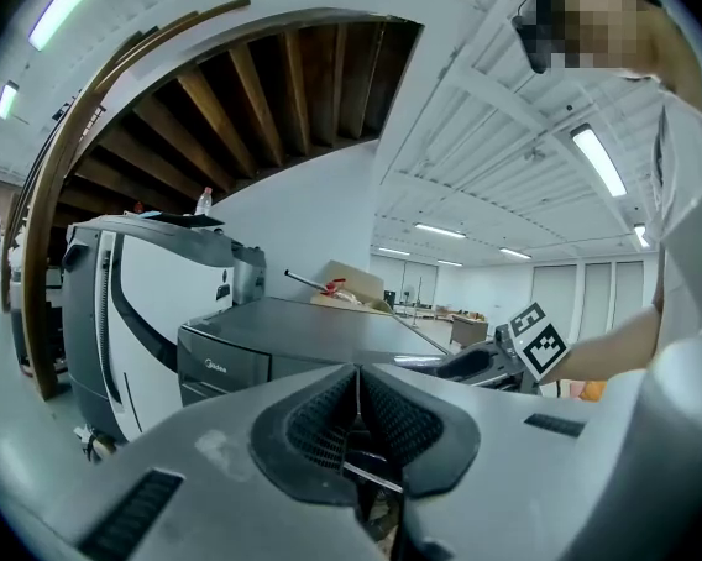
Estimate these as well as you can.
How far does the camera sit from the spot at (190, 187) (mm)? 1164 millimetres
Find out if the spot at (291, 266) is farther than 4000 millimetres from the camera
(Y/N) N
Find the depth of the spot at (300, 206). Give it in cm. 162.8 centimetres
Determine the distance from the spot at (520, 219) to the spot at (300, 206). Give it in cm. 361.7 centimetres
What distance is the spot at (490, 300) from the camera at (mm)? 4636 millimetres
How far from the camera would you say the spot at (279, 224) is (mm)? 1612 millimetres
